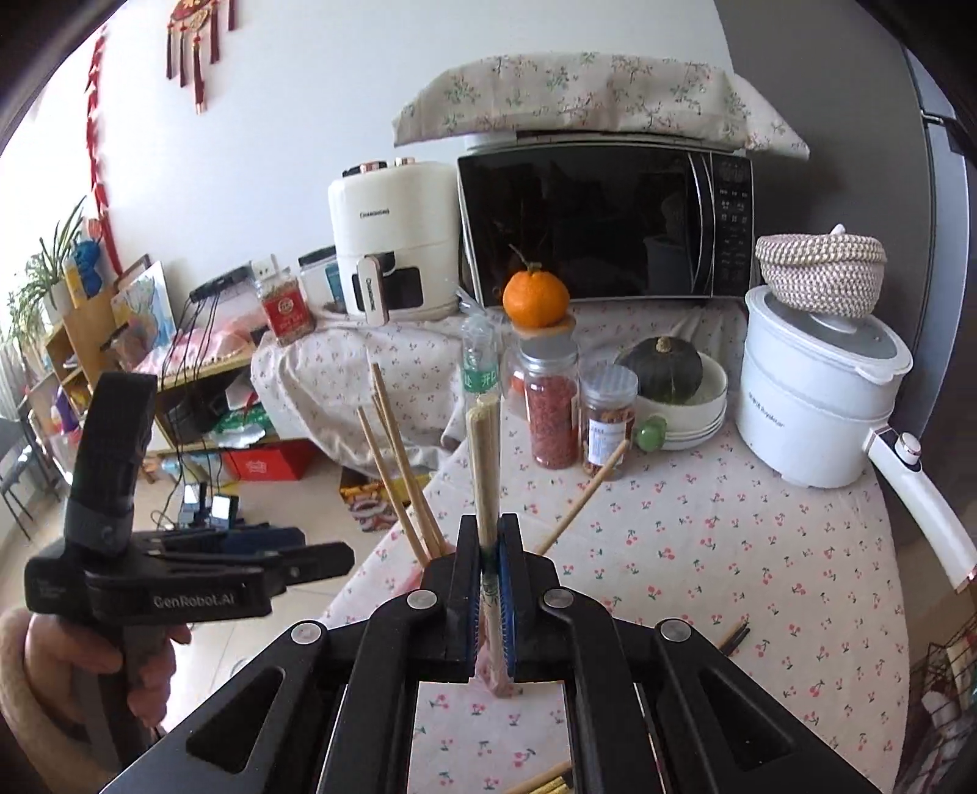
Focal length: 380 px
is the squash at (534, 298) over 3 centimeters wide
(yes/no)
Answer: Yes
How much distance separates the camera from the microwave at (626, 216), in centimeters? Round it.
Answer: Roughly 45 centimeters from the viewpoint.
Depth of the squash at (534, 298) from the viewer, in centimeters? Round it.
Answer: Roughly 43 centimeters.
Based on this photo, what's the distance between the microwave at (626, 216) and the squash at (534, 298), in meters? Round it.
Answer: I'd say 0.21 meters.
